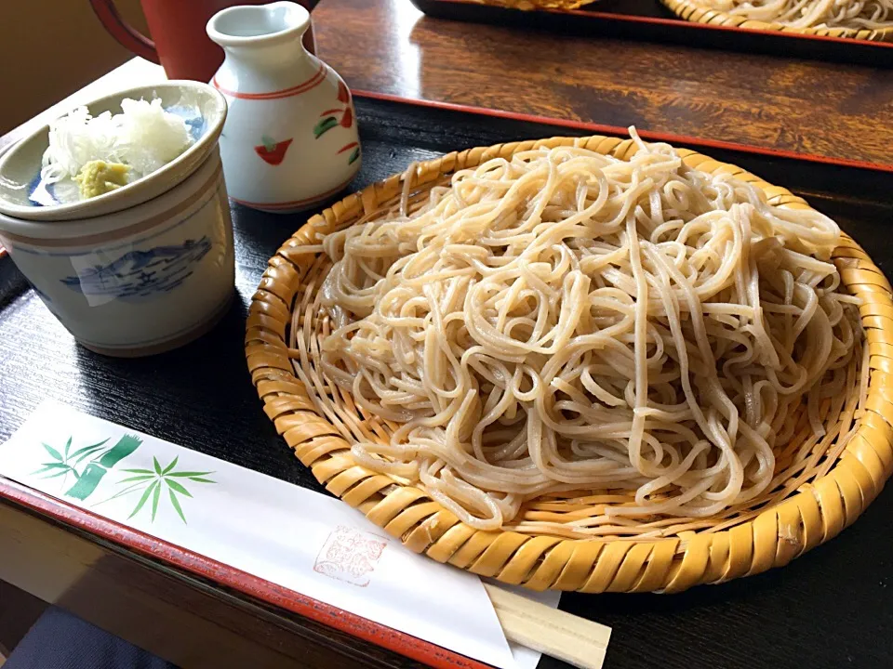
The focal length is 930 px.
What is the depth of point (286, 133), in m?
0.401
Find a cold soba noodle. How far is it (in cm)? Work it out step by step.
Pixel: (580, 335)
Endpoints: (292, 340), (859, 326)
Size in pixels = sqrt((859 - 292)**2 + (340 - 326)**2) = 567 px
Physical size ~ 20.0 cm
Depth = focal length * physical size / size in pixels = 930 * 20.0 / 567 = 32.8 cm
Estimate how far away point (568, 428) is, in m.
0.316
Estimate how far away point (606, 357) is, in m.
0.317
